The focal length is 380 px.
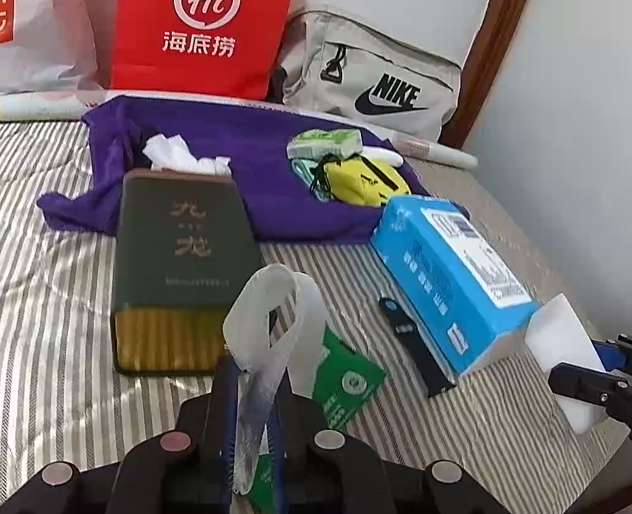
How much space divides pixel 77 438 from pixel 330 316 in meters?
0.19

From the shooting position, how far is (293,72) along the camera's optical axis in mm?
522

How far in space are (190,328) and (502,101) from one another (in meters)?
0.82

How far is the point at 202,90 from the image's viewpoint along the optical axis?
1.555 ft

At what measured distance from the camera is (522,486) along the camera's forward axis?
0.719 ft

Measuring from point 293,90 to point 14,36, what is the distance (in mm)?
403

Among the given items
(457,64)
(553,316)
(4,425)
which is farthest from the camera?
(457,64)

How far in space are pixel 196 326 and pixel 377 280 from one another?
0.19 metres

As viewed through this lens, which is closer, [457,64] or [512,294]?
[512,294]

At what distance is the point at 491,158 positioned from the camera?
0.77m

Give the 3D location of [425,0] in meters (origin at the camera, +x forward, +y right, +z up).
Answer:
(0.607, 0.240, 0.499)

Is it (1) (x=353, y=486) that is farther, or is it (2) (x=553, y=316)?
(2) (x=553, y=316)

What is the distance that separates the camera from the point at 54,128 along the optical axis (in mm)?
340

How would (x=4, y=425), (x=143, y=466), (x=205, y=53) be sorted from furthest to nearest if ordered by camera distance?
1. (x=205, y=53)
2. (x=4, y=425)
3. (x=143, y=466)

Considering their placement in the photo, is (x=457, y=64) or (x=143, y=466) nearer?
(x=143, y=466)

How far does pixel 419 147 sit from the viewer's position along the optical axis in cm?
59.8

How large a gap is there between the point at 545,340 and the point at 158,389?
0.23 meters

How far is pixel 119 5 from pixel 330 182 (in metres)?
0.35

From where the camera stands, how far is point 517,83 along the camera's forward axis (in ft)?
2.22

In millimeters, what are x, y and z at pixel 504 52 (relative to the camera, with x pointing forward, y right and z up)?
(683, 438, 445)

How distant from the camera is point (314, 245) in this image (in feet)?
1.10

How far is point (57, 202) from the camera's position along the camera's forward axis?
22.2cm

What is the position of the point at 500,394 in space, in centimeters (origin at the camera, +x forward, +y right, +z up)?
(27.7, 15.9, -11.1)
